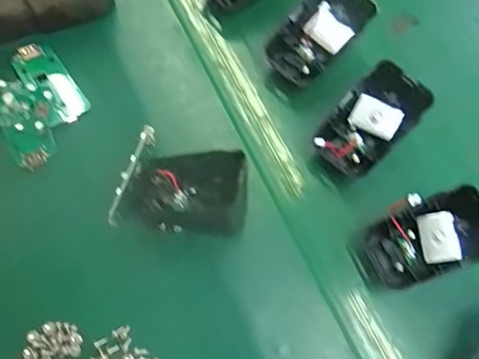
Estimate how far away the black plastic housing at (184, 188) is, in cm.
30.6
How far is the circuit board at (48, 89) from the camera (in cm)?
33.5
